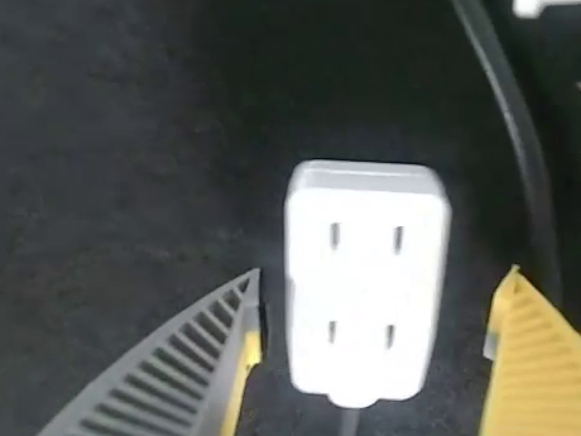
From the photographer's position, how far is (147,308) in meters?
0.143

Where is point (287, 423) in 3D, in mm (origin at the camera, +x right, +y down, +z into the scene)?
(-1, 54, 152)

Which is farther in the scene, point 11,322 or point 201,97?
point 11,322

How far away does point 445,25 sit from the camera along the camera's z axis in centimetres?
11.2

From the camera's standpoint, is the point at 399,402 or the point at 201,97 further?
the point at 399,402

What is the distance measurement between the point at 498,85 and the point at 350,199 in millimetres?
37

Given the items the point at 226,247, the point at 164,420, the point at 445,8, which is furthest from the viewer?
the point at 226,247

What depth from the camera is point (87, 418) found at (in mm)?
85

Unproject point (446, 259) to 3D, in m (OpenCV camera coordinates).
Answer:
(0.035, 0.009, 0.131)

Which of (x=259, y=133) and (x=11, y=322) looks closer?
(x=259, y=133)

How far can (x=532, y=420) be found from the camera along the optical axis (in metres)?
0.084

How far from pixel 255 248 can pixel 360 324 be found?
0.030 m

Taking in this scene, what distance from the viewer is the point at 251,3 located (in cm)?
11.3

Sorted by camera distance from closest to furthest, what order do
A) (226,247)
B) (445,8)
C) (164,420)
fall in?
(164,420), (445,8), (226,247)

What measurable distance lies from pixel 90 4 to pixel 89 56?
0.010 m

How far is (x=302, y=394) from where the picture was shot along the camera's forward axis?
0.148 m

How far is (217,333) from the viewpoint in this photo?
107 mm

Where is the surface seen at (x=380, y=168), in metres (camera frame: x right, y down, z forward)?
(0.019, -0.010, 0.122)

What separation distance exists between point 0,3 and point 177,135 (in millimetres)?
44

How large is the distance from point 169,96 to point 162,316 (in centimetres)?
5.5

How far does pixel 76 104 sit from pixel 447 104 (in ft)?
0.259

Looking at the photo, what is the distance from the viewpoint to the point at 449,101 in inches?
4.62

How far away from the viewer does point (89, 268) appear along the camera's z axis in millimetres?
140
